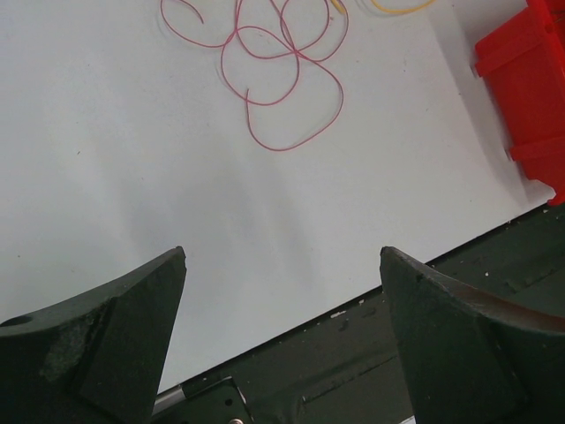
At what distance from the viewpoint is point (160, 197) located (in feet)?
0.98

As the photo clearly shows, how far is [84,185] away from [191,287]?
0.12 metres

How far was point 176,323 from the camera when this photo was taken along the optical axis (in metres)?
0.30

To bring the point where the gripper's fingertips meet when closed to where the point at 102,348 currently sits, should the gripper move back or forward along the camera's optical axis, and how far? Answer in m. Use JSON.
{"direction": "back", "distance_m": 0.067}

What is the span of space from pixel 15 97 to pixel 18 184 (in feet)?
0.23

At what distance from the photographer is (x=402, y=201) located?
329 millimetres

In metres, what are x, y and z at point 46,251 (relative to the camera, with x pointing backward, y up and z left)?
(-0.283, -0.030, 0.199)

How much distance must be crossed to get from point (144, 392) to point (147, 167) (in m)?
0.23

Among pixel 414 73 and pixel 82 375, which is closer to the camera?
pixel 82 375

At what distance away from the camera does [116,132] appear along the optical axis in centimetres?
29.3

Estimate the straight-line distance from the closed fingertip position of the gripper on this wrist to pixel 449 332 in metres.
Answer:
0.08

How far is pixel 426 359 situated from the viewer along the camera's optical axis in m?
0.10

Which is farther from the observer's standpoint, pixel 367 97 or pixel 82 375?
pixel 367 97

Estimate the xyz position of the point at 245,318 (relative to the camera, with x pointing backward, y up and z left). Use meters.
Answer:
(-0.306, -0.092, 0.035)

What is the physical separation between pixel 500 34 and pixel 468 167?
0.12m

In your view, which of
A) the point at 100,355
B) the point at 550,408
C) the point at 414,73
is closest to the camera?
the point at 550,408

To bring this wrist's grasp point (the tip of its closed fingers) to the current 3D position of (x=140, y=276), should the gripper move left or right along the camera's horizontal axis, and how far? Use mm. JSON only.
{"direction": "left", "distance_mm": 44}

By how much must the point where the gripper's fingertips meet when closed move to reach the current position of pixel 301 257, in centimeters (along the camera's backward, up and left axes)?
(-16.4, -2.1, -1.6)

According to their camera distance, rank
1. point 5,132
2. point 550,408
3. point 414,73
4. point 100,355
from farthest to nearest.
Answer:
1. point 414,73
2. point 5,132
3. point 100,355
4. point 550,408

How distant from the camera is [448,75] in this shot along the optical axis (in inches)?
13.32

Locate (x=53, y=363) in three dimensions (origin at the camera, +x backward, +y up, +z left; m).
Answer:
(-0.065, -0.028, 0.044)

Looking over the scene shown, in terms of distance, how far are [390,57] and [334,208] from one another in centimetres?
15.6

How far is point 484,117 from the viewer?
0.34 meters

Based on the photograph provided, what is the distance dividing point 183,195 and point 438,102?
259 millimetres

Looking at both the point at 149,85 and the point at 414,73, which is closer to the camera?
the point at 149,85

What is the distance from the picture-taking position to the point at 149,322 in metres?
0.11

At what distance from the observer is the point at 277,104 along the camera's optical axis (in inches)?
12.36
